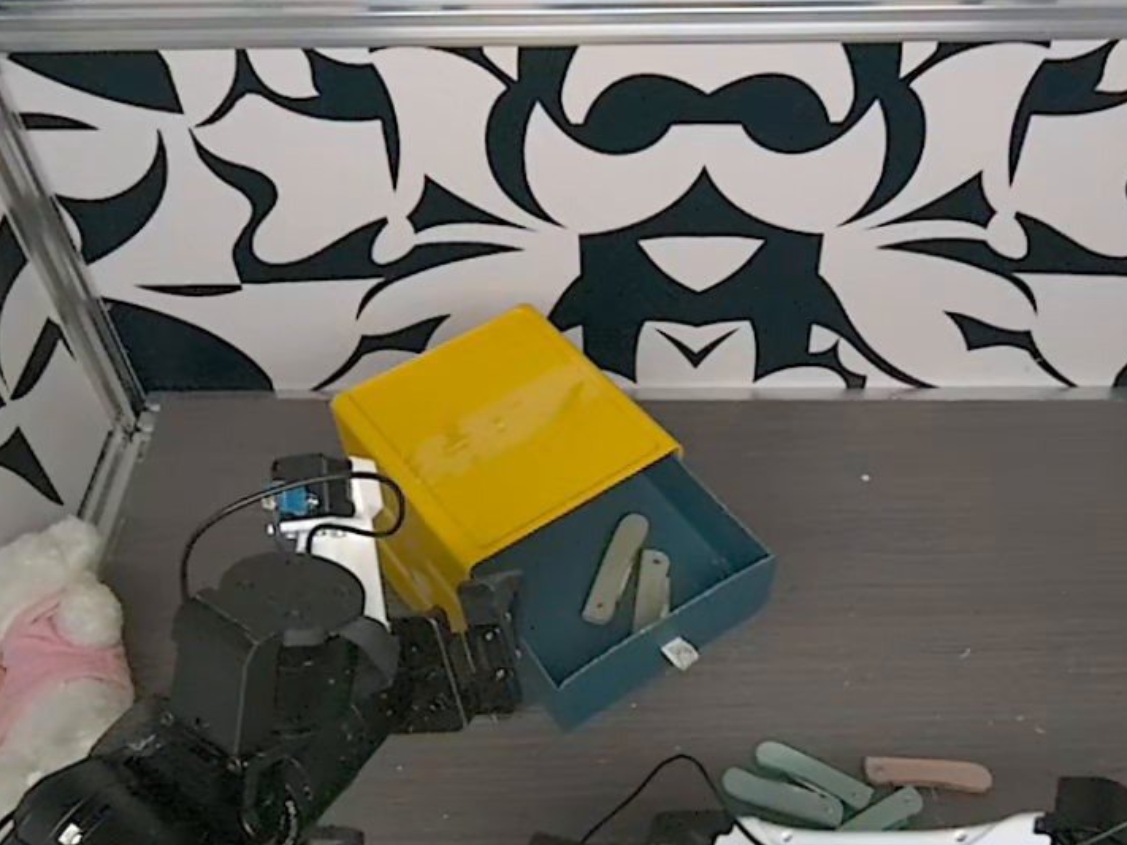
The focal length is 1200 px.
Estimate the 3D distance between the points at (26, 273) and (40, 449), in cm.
16.1
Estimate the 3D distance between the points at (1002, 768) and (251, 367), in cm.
82.5
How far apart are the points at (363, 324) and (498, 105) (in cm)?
28.5
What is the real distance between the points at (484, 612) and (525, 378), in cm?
38.2
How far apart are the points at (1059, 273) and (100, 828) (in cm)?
101.2
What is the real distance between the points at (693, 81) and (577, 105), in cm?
10.1
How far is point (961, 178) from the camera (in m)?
1.091
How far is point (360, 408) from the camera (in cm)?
90.9
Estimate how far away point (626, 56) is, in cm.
99.0
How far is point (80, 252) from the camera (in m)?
1.131
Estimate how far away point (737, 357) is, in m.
1.238
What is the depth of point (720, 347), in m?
1.229
